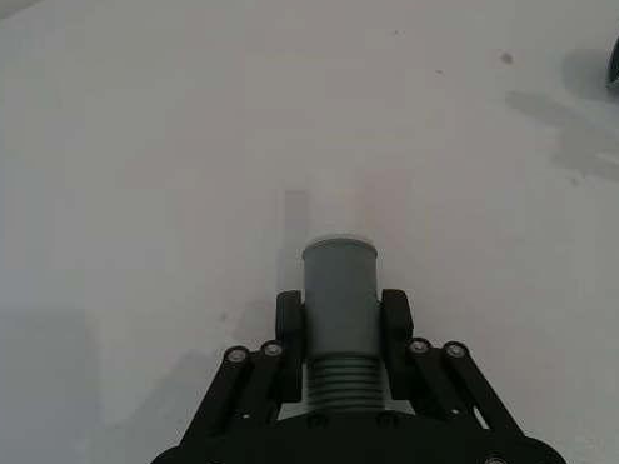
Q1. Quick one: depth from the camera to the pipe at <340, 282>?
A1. about 6.2 in

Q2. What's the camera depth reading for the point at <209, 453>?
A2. about 3.8 in

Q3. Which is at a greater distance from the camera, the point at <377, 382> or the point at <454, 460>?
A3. the point at <377, 382>

